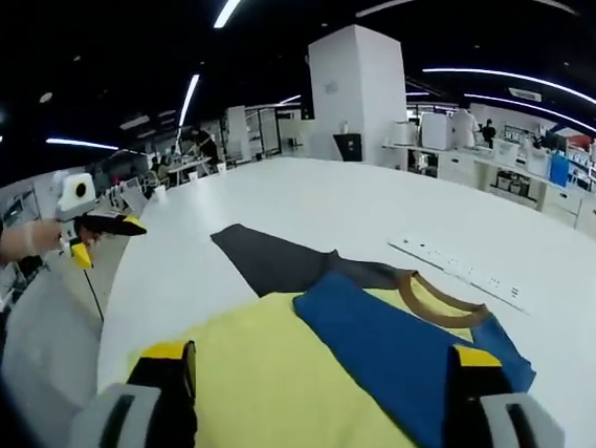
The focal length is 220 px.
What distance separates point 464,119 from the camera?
108.40 inches

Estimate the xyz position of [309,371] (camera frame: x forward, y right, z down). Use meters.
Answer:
(0.188, 0.009, 0.150)

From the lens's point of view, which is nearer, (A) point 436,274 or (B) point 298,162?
(A) point 436,274

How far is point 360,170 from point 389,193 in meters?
0.398

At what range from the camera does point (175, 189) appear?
1379 millimetres

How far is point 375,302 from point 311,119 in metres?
3.573

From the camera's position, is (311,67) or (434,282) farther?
(311,67)

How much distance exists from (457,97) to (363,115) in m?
4.775

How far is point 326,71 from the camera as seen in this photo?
8.617ft

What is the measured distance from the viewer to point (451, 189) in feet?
2.218

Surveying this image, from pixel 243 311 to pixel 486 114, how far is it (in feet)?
24.692

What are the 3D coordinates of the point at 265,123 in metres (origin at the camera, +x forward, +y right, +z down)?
(5.795, -0.960, -2.868)

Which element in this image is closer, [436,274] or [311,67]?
[436,274]

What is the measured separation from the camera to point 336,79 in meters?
2.541

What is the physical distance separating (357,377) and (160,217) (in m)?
0.902

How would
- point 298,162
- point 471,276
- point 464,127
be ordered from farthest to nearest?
point 464,127 → point 298,162 → point 471,276

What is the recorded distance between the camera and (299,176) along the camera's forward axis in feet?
3.418

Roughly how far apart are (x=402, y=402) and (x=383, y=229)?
0.366 meters

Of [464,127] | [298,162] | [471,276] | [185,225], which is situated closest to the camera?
[471,276]

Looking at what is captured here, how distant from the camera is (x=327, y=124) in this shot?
117.30 inches

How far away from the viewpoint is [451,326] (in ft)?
0.645

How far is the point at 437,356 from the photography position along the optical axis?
0.547ft

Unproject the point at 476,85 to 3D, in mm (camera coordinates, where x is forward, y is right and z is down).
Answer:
(3522, 4519, -3868)
